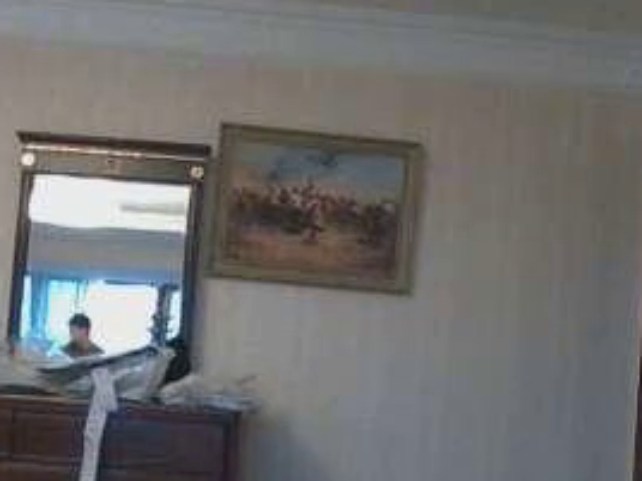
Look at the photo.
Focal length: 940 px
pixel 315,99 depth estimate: 392 cm
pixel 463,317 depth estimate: 380 cm
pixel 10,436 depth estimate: 317 cm
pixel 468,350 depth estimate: 377 cm
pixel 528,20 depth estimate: 392 cm
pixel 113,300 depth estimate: 371 cm
